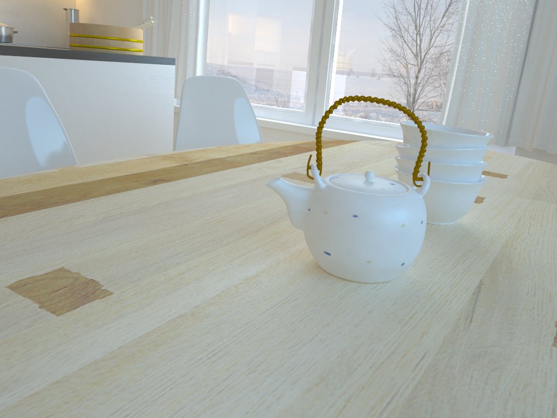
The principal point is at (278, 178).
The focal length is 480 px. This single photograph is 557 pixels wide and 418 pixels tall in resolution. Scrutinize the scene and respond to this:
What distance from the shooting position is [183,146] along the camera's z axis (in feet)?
5.80

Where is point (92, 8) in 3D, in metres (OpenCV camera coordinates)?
(-1.77, -1.61, 4.57)

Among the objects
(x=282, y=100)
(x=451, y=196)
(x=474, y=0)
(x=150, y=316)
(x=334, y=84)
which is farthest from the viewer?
(x=282, y=100)

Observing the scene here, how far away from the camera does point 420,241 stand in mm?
550

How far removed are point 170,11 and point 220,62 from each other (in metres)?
0.57

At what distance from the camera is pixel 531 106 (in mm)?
2607

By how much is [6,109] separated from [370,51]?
2464mm

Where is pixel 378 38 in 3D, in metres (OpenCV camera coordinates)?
(0.67, -0.93, 3.19)

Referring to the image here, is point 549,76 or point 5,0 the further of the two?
point 5,0

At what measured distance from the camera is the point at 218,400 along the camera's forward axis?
1.14 ft

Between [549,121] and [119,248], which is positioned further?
[549,121]

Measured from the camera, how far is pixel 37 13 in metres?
4.40

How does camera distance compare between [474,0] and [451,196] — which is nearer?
[451,196]

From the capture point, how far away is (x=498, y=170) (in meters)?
1.34

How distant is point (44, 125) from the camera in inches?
53.3

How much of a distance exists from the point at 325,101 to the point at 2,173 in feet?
8.14

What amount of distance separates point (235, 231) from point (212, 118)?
124cm

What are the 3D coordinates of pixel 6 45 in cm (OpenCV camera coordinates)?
(-109, -53, 193)

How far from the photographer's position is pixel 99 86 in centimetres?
233

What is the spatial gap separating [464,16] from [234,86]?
161cm

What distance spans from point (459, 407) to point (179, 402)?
8.2 inches

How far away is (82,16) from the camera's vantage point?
183 inches

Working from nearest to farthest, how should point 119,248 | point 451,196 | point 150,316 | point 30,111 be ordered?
point 150,316 < point 119,248 < point 451,196 < point 30,111
